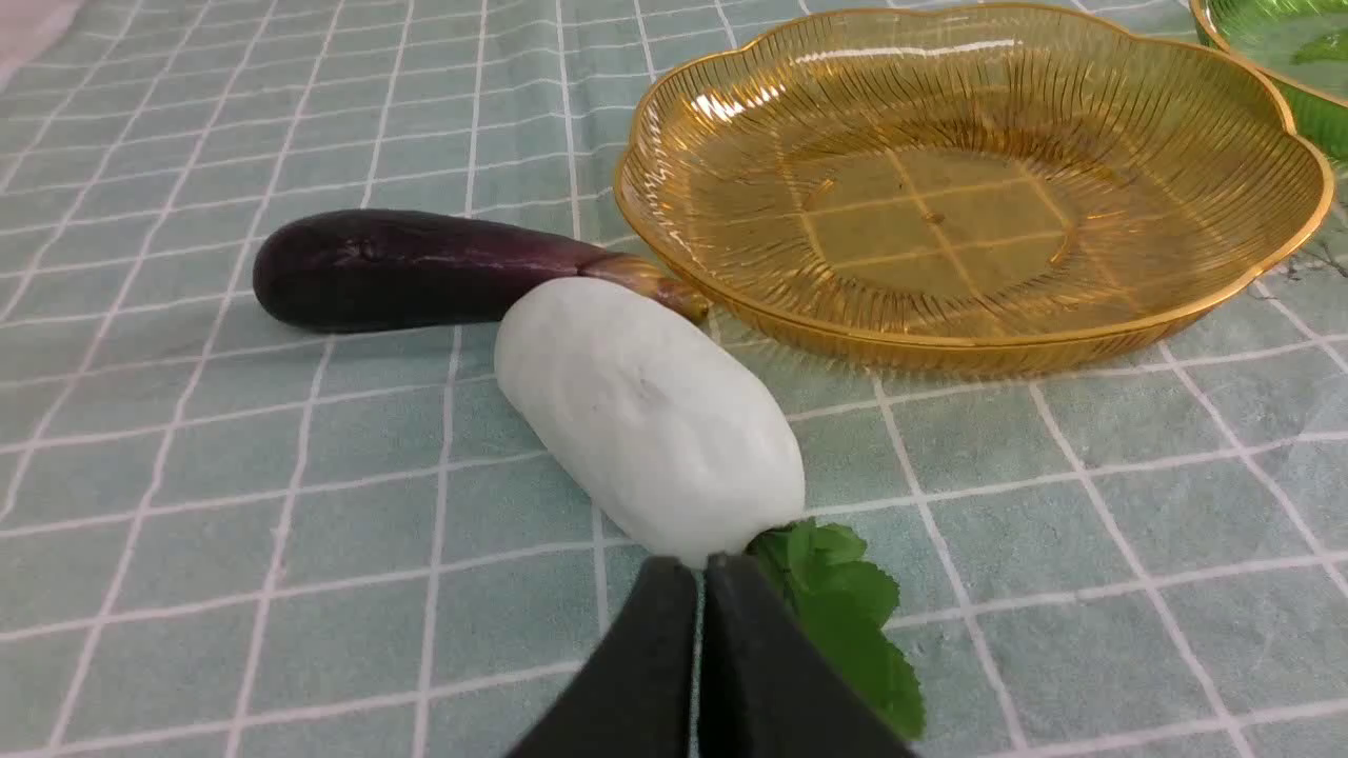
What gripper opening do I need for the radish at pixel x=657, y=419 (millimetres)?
Looks like 54 millimetres.

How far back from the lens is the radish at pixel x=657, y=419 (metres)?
It's 0.246 metres away.

